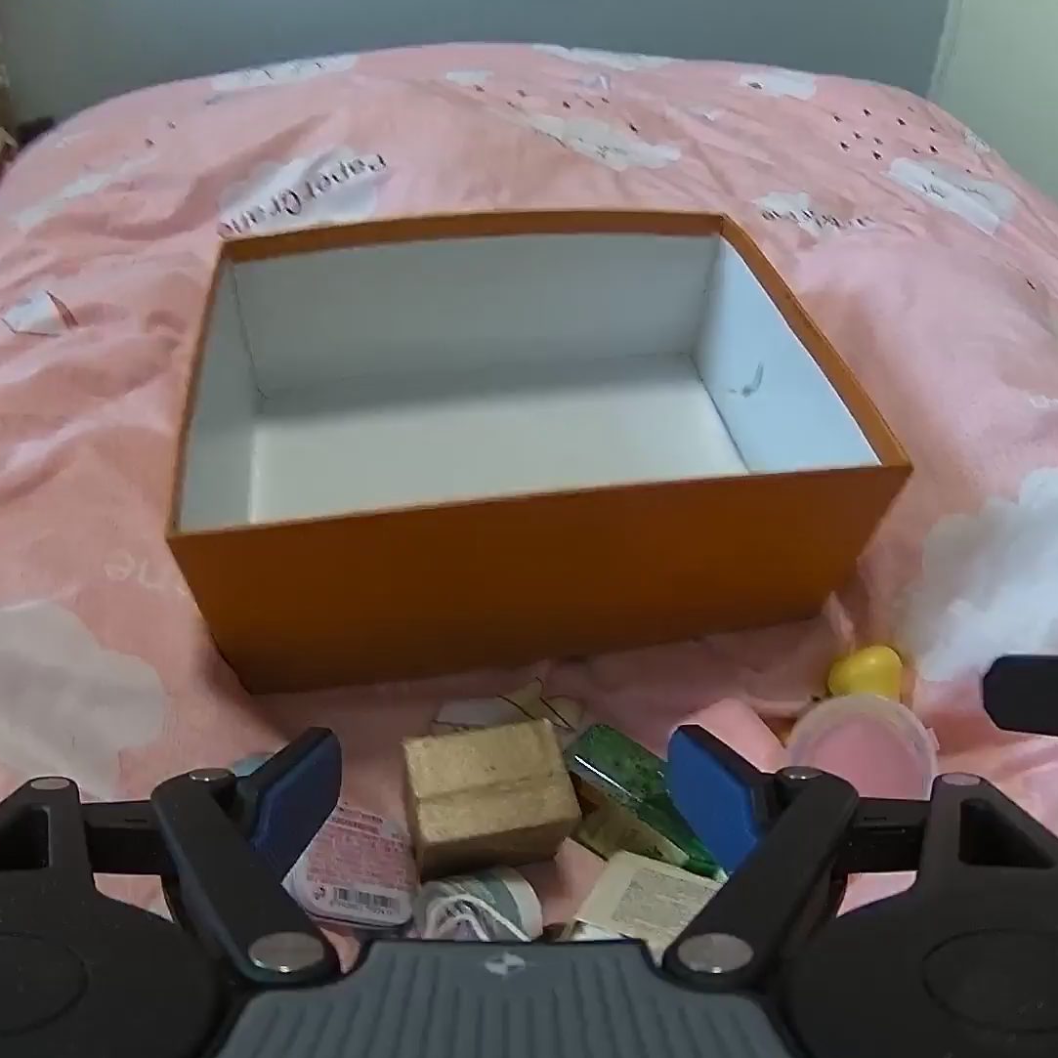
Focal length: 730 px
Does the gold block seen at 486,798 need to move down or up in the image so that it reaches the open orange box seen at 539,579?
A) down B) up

B)

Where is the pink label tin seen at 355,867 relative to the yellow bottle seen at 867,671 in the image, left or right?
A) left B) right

A)

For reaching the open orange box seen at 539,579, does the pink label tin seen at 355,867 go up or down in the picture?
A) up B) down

A)

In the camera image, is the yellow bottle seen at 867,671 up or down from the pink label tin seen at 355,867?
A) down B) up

B)

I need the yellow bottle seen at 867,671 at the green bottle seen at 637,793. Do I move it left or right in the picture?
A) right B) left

B)

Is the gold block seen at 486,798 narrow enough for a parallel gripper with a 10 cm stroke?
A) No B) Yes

B)

